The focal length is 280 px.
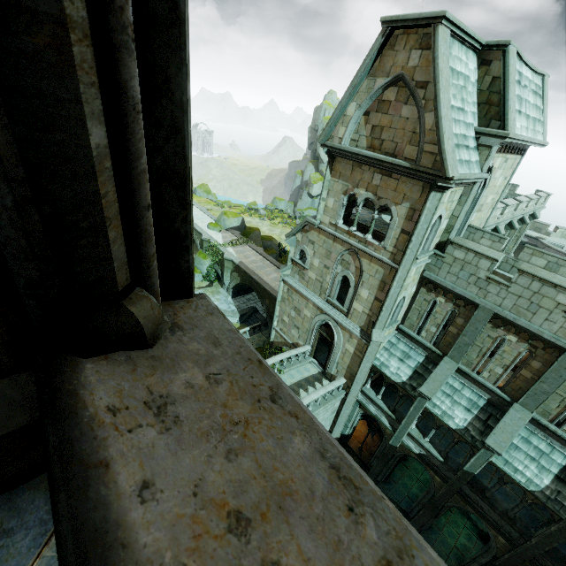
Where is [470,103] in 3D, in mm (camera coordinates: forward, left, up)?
(11352, -7538, 7219)

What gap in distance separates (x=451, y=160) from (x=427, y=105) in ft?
7.38

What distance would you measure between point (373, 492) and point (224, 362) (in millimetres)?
647

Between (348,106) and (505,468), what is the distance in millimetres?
17473

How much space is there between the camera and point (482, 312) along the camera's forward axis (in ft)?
42.0

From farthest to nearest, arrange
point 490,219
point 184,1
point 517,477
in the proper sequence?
point 490,219, point 517,477, point 184,1

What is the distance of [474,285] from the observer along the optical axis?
505 inches

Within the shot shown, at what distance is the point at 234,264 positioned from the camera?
97.6 feet

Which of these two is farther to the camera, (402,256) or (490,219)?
(490,219)

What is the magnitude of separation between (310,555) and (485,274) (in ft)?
48.3

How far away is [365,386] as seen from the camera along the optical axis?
1809 centimetres

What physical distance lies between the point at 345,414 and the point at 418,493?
7784 millimetres

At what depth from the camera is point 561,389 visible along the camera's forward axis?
11.5 meters

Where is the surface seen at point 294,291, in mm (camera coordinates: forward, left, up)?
(18984, -801, -564)

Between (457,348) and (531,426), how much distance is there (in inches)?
164

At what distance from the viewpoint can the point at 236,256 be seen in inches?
1186

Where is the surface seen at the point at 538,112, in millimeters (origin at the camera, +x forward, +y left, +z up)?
(13656, -12312, 8215)

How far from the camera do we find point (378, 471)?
59.6ft

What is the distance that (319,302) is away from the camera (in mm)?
17438

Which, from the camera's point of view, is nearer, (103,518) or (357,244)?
(103,518)

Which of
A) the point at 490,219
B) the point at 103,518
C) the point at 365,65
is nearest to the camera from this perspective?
the point at 103,518

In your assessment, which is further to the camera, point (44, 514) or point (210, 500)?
point (44, 514)

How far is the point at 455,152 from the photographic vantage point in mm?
10148
